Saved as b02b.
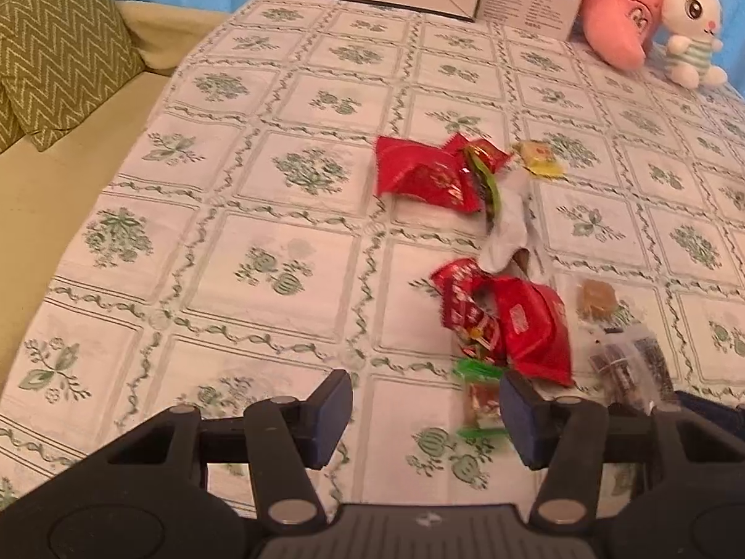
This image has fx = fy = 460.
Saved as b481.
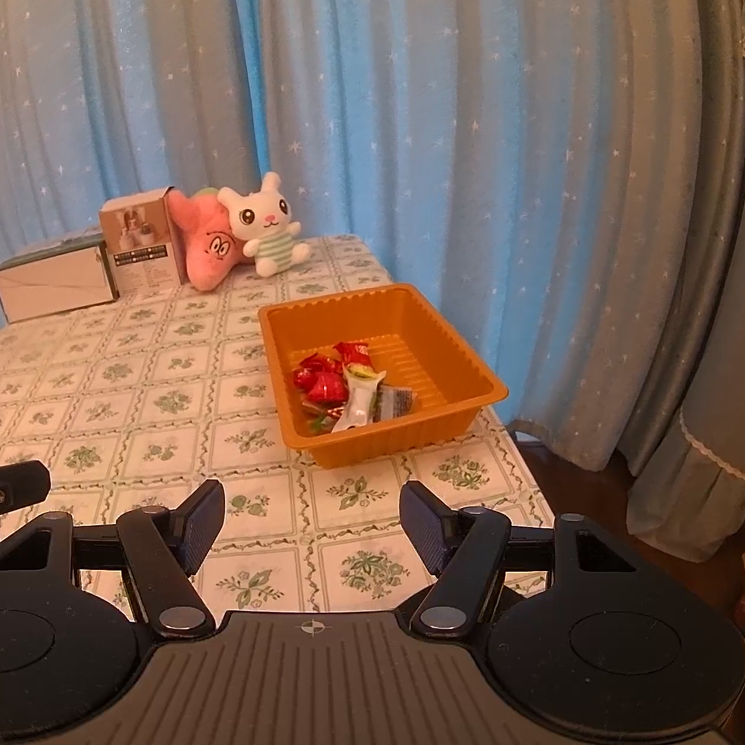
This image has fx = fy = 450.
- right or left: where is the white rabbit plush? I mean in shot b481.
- left
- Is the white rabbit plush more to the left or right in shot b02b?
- right
